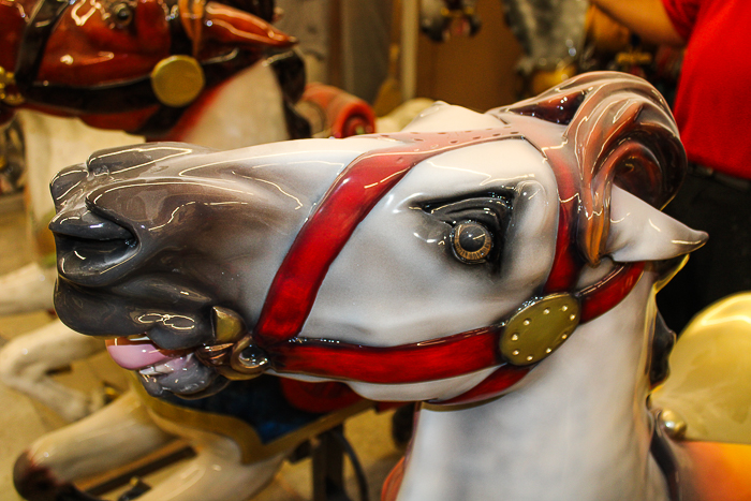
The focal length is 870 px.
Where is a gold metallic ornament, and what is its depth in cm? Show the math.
Position in the image: (539, 328)
Endpoints: (504, 356), (577, 300)
Size in pixels = sqrt((577 - 504)^2 + (356 - 300)^2) = 92 px
True size ≈ 7.7 cm
Distance from the camera = focal length * true size / size in pixels = 870 * 7.7 / 92 = 72.8 cm
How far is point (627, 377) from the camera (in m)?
0.801
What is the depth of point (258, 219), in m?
0.659
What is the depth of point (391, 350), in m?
0.703
